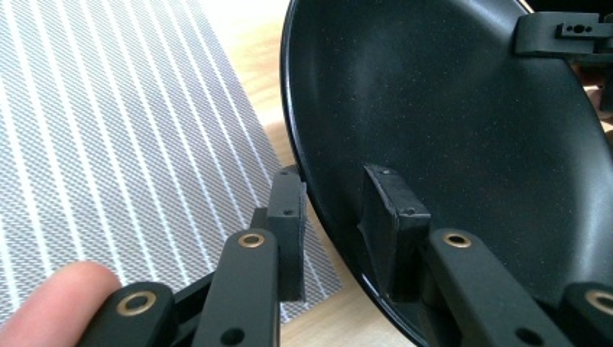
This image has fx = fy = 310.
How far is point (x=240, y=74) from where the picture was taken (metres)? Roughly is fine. 0.22 m
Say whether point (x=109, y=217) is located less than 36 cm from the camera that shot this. yes
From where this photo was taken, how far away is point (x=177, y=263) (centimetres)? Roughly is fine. 16 cm
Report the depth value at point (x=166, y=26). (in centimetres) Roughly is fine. 22 cm
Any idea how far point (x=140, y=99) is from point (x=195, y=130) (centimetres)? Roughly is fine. 4 cm
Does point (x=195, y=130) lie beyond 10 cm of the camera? yes
